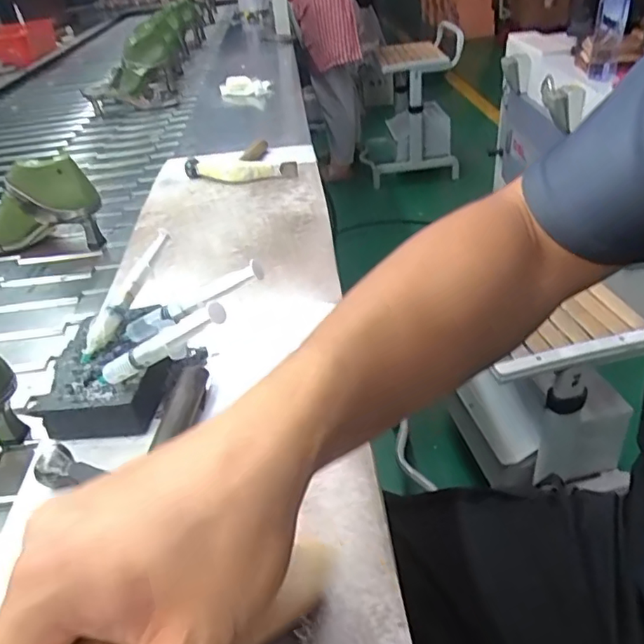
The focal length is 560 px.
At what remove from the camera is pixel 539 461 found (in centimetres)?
100.0

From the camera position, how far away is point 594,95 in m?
1.39

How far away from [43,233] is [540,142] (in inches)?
59.06

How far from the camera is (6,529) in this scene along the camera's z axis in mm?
421

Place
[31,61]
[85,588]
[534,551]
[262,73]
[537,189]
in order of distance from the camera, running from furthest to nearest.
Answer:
[31,61]
[262,73]
[534,551]
[537,189]
[85,588]

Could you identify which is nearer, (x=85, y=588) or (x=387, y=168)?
(x=85, y=588)

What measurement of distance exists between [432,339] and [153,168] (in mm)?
958

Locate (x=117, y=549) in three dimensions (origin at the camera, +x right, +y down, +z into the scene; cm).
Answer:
(-6.5, 7.3, 17.8)

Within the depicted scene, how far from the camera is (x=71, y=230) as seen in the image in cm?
85.9

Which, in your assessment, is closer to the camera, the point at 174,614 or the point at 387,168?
the point at 174,614

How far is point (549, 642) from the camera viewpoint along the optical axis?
458 mm

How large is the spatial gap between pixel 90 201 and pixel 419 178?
193.5 centimetres

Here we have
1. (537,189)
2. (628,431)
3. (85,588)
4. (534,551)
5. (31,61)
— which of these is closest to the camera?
(85,588)

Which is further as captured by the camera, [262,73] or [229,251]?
[262,73]

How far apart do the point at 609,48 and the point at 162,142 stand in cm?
107.9

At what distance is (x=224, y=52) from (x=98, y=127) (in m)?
0.90

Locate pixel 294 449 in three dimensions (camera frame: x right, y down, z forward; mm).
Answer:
(-11, 48, 211)

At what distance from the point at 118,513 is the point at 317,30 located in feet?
7.89

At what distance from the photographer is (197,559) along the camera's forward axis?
0.601 ft

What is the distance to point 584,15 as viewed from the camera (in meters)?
1.57

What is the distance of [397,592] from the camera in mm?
313

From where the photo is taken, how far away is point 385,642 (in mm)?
292

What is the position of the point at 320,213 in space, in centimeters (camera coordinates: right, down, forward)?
(-0.2, -14.1, 72.2)
